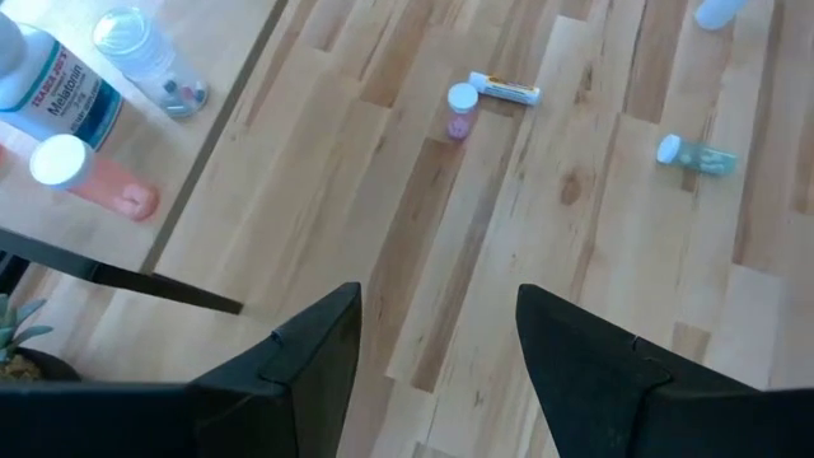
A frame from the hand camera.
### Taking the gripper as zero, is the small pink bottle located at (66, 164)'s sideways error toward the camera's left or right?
left

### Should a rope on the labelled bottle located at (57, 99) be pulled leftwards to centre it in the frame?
no

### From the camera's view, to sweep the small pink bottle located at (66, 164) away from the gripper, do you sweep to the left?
yes

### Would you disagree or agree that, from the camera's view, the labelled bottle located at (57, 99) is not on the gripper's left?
disagree

